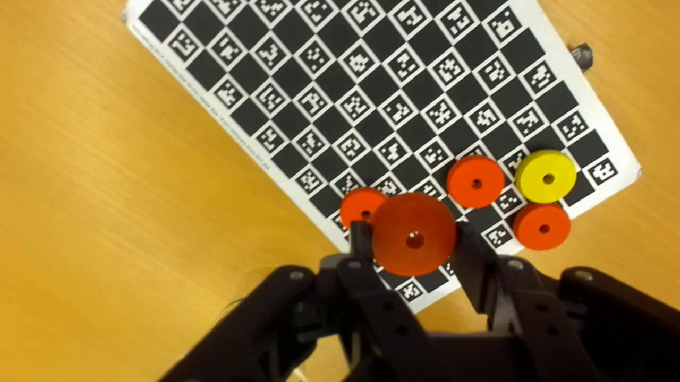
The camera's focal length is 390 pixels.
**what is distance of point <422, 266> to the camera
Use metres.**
0.165 m.

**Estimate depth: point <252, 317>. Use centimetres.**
9.9 cm.

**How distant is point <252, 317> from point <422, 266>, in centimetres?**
8.7 cm.

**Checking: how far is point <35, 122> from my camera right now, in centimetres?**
27.8 cm.

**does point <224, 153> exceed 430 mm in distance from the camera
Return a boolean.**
False

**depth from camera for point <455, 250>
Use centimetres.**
16.5 cm.

